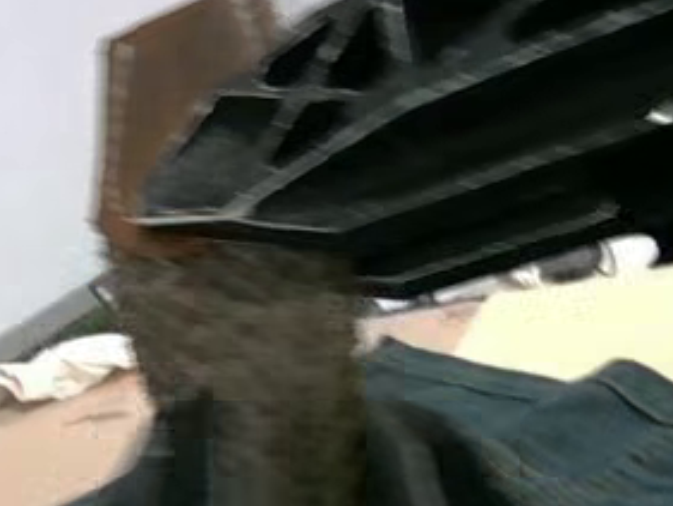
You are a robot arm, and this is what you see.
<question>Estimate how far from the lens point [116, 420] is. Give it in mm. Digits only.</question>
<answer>581</answer>
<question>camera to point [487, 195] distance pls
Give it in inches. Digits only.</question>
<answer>3.7</answer>
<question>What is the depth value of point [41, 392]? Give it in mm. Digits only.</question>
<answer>654</answer>
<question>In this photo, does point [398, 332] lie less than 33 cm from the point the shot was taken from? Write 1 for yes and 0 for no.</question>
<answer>0</answer>
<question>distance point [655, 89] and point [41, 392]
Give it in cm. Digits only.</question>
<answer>62.5</answer>
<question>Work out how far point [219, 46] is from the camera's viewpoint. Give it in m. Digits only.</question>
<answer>0.117</answer>
